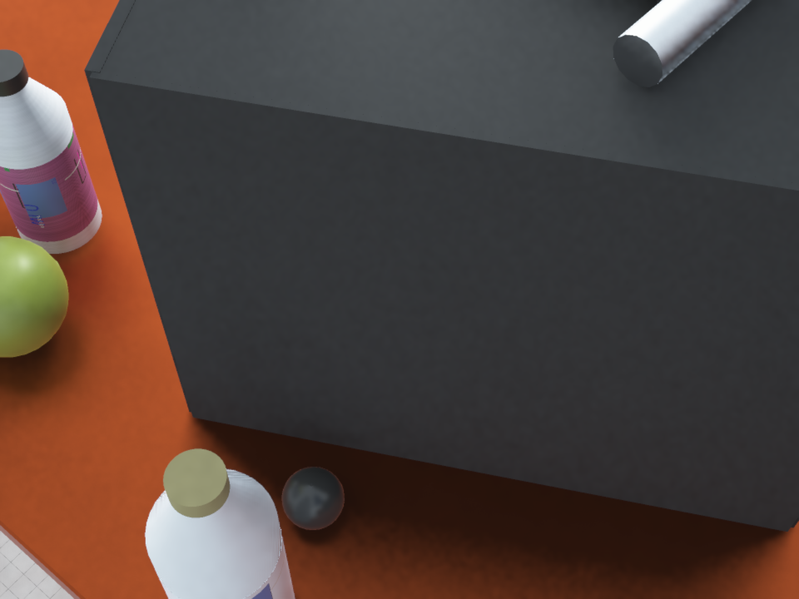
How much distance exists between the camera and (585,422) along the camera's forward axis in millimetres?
691

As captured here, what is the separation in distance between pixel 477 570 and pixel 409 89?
0.343 meters

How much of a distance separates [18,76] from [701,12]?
1.470ft

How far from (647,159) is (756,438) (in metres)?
0.236

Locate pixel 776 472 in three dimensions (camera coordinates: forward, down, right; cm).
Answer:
(69.3, 10.3, 22.4)

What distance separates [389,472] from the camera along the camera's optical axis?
775mm

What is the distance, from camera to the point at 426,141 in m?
0.516

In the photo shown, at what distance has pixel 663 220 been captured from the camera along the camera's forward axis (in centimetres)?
52.6

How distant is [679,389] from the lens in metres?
0.640

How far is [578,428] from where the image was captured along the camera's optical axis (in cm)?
69.9

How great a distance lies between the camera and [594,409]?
0.677 m

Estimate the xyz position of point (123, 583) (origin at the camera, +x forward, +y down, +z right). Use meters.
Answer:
(0.732, 0.178, -0.173)

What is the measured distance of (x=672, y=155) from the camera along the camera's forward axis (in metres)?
0.503

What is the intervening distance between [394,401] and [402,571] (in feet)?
0.363

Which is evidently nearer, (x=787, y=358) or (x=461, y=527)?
(x=787, y=358)

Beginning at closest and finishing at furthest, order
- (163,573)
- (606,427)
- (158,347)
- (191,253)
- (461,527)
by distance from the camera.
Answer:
(163,573) < (191,253) < (606,427) < (461,527) < (158,347)

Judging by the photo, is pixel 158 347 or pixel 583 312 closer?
pixel 583 312

